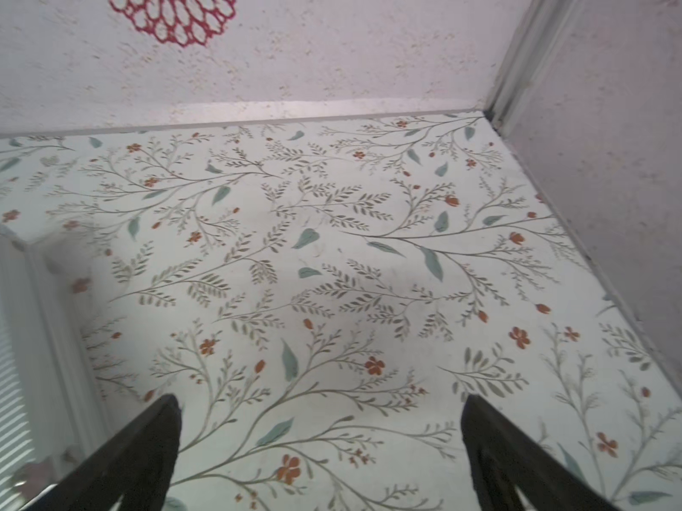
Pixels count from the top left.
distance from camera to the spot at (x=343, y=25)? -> Approx. 0.378 m
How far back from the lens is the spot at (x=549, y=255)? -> Approx. 0.310 m
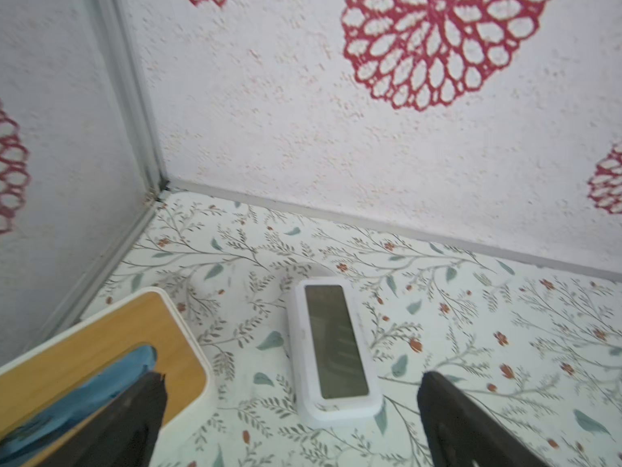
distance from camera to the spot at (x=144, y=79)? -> Approx. 0.395 m
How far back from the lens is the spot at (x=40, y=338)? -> Approx. 0.328 m
